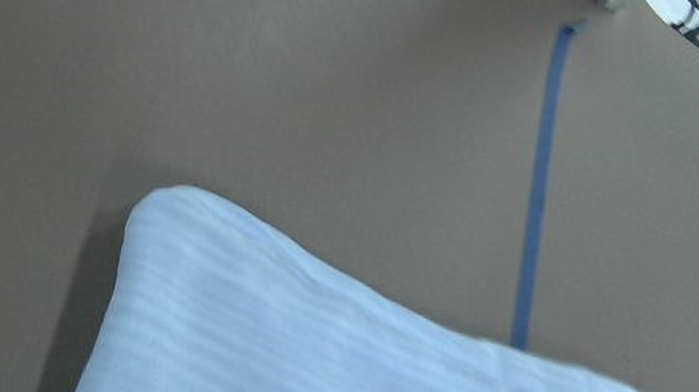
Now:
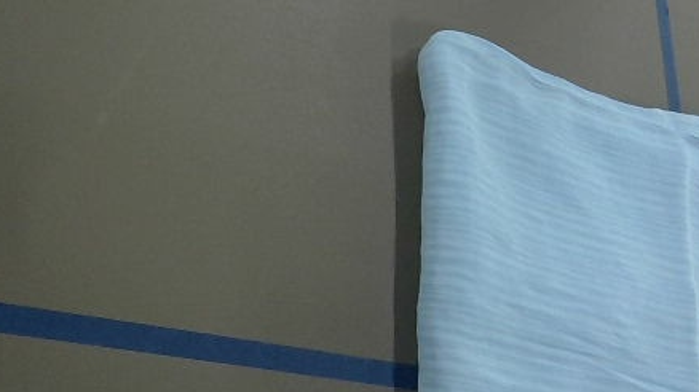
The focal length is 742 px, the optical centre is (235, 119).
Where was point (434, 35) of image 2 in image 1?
[153, 194]
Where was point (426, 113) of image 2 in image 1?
[107, 311]
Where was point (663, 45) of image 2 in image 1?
[518, 254]
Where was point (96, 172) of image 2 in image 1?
out of view
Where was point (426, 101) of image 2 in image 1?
[113, 289]
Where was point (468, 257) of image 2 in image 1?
out of view
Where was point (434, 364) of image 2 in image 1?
out of view
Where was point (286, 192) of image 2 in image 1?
out of view
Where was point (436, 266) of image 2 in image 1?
out of view
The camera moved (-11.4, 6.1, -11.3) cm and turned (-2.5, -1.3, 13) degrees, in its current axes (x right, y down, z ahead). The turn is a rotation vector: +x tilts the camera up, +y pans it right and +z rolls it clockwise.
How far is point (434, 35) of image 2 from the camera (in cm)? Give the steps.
Same point in image 1: (153, 194)
Lens distortion: small
Without the rotation = (153, 194) rotated by (2.5, 1.3, -13) degrees = (185, 176)
Disparity in x = 185 - 434 = -249 px
Pixels from centre = 185 - 235 = -50 px
Depth = (focal length * move right - pixels from centre * move ahead) / disparity = (742 * (-11.4) - (-50) * (-11.3)) / (-249) = (-8458.8 - 565) / (-249) = -9023.8 / (-249) = 36.2 cm
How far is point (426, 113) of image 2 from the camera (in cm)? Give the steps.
Same point in image 1: (107, 311)
Lens distortion: small
Without the rotation = (107, 311) rotated by (2.5, 1.3, -13) degrees = (168, 298)
Disparity in x = 168 - 426 = -258 px
Pixels from centre = 168 - 235 = -67 px
Depth = (focal length * move right - pixels from centre * move ahead) / disparity = (742 * (-11.4) - (-67) * (-11.3)) / (-258) = (-8458.8 - 757.1) / (-258) = -9215.9 / (-258) = 35.7 cm
